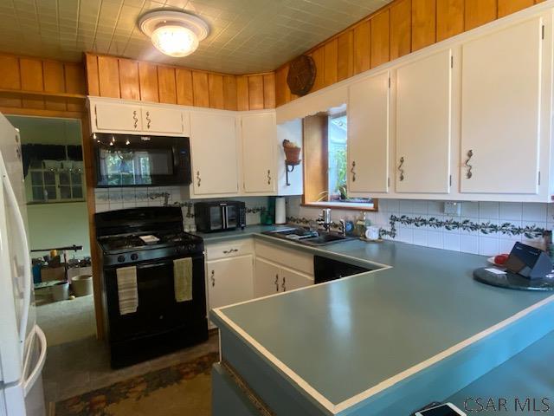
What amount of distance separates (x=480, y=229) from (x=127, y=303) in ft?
8.04

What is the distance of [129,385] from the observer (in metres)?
2.25

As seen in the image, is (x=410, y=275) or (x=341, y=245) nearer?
(x=410, y=275)

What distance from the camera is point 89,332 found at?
3.09 metres

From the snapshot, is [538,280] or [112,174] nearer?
[538,280]

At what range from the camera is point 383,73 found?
2.09m

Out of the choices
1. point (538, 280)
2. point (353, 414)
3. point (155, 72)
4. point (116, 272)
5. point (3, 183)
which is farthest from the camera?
point (155, 72)

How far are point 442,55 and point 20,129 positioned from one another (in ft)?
11.0

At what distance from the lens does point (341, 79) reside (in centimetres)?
246

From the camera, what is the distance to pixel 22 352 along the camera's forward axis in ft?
3.62

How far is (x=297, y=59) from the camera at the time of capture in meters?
2.87

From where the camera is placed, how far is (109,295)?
2.38m

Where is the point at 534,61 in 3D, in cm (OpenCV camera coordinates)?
(111, -63, 140)

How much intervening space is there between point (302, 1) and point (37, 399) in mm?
2458

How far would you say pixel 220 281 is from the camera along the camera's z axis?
9.90 ft

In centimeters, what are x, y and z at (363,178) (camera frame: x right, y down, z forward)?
(61, -20, 229)

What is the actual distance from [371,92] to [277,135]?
4.01 feet

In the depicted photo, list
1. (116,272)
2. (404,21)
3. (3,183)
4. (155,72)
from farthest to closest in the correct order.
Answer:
1. (155,72)
2. (116,272)
3. (404,21)
4. (3,183)

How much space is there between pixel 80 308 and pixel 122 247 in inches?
59.6

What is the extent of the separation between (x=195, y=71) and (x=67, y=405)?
2791 millimetres

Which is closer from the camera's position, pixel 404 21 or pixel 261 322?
pixel 261 322

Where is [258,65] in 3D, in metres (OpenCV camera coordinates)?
(-0.17, -1.34, 3.05)

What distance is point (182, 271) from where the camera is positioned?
2.63 metres
